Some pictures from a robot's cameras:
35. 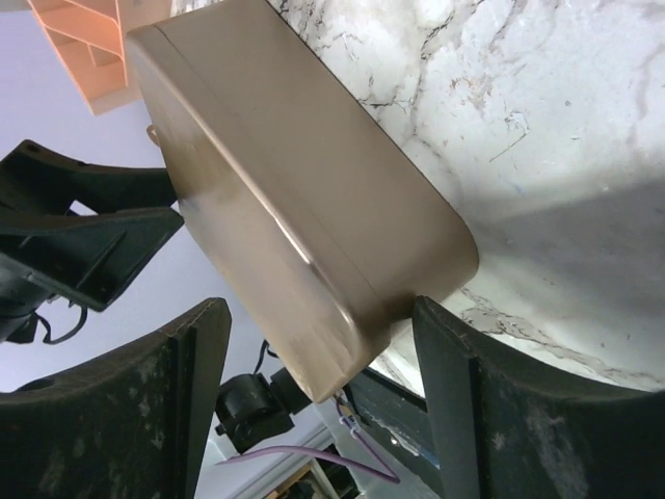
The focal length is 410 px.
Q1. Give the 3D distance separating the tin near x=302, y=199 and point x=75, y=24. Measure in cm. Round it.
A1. 38 centimetres

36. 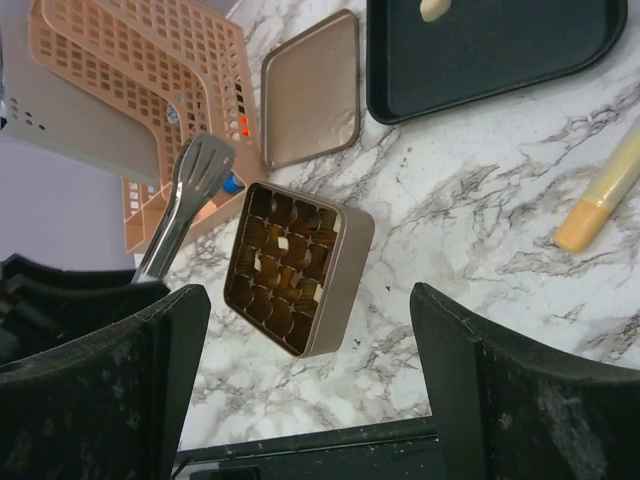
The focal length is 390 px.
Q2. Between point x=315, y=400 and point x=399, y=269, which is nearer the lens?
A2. point x=399, y=269

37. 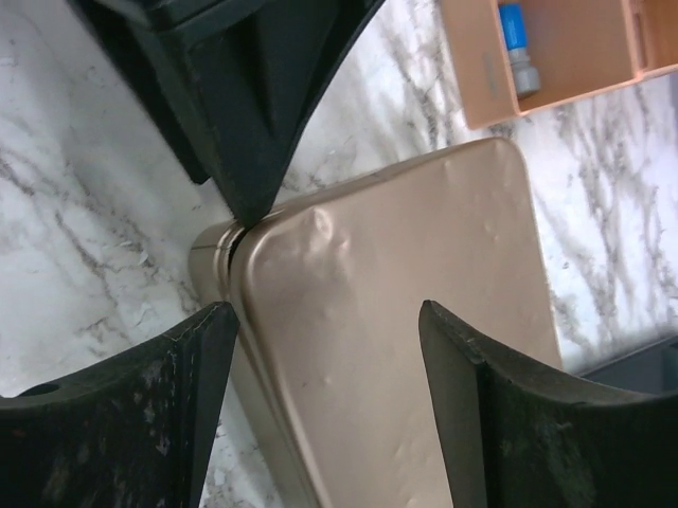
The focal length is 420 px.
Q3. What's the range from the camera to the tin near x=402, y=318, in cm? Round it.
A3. 19 centimetres

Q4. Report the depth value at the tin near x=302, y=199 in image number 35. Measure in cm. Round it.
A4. 14 centimetres

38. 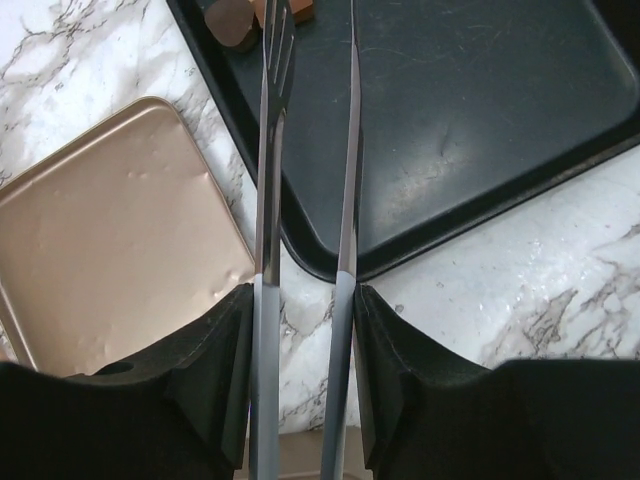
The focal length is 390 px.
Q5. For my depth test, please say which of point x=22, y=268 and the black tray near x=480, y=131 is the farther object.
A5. point x=22, y=268

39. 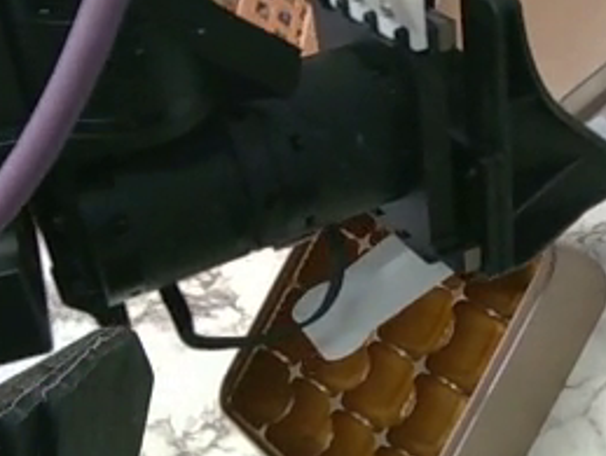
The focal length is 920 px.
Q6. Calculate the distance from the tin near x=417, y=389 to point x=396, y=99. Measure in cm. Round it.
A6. 23 centimetres

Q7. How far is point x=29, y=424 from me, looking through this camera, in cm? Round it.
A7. 11 centimetres

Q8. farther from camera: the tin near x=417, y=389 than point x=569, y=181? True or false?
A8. true

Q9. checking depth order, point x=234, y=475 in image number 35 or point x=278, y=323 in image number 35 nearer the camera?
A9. point x=278, y=323 in image number 35

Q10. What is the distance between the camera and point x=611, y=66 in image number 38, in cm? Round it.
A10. 23 centimetres

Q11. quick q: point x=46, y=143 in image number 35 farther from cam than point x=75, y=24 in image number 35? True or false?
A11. true

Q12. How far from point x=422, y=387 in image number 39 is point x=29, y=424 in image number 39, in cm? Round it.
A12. 39 centimetres

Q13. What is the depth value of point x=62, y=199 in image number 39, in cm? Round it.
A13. 26 centimetres

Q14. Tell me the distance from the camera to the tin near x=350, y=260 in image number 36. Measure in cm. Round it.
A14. 45 centimetres

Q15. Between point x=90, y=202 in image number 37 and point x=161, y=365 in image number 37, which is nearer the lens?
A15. point x=161, y=365 in image number 37

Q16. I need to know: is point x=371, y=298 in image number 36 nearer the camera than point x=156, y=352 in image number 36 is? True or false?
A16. false

